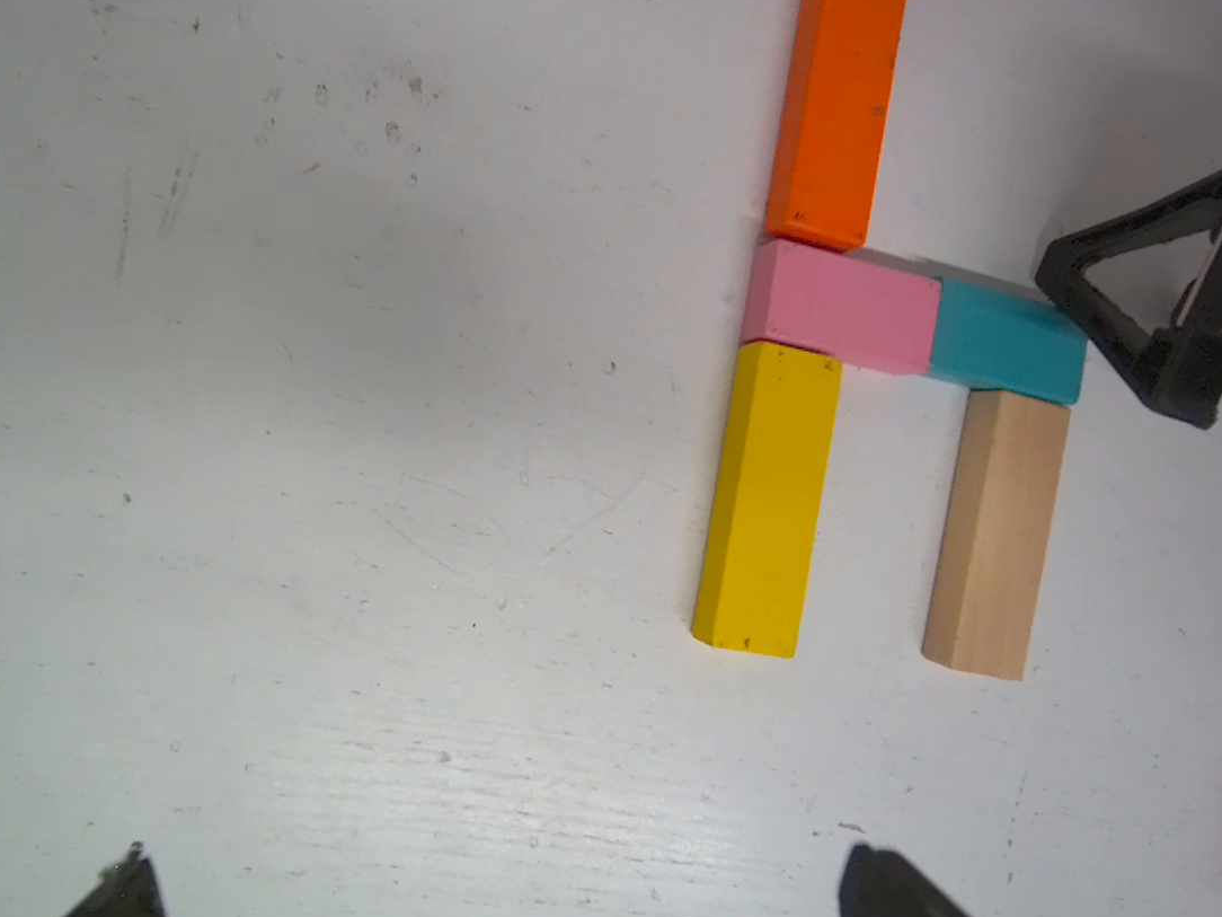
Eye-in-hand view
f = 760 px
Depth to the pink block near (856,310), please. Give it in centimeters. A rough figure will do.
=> 23 cm
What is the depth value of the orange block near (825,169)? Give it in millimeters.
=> 231 mm
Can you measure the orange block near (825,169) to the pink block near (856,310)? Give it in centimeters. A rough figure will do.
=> 4 cm
